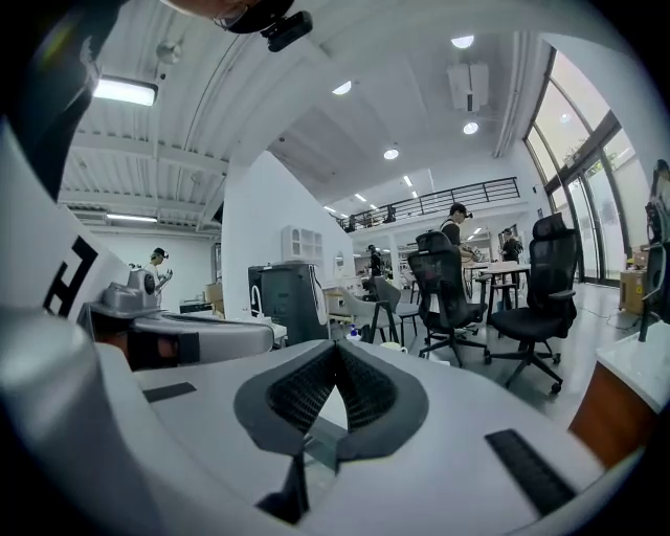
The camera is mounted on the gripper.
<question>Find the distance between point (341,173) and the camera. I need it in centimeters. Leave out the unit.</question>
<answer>664.3</answer>
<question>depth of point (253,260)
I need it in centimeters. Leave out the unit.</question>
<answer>250.1</answer>
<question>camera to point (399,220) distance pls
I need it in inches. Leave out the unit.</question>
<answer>222.0</answer>
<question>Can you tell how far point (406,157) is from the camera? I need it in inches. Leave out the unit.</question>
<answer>201.1</answer>
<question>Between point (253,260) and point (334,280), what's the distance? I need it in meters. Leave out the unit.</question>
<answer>2.089</answer>
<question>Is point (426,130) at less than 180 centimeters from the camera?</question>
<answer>nope</answer>
